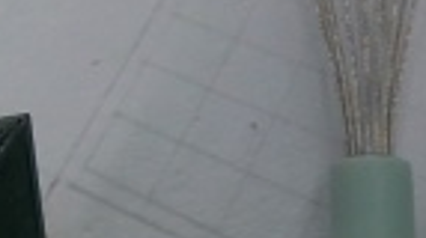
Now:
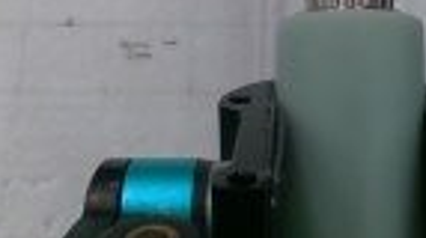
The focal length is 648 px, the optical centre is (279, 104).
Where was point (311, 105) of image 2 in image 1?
moved
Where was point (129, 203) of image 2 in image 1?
on the gripper
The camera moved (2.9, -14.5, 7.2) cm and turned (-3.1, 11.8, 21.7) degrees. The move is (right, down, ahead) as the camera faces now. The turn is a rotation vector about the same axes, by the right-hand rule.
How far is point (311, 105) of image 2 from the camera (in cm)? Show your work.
Match in image 1: it moved, so can't triangulate
Estimated depth ≈ 8.0 cm
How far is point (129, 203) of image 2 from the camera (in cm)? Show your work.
Match in image 1: it moves with the camera, so can't triangulate
Estimated depth ≈ 7.1 cm
